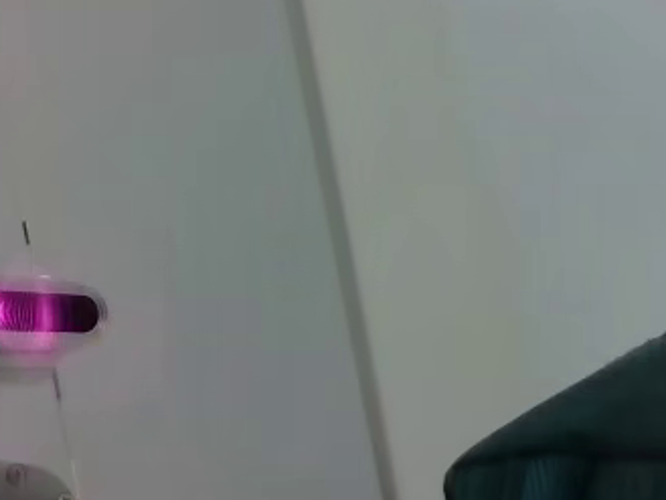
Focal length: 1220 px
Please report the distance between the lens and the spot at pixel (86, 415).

about 144.7 cm

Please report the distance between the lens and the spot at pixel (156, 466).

about 145.7 cm

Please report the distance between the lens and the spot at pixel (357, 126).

about 134.8 cm

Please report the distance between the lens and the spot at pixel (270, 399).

about 147.3 cm

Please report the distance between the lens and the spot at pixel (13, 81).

about 142.3 cm

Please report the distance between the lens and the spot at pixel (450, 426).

about 129.1 cm

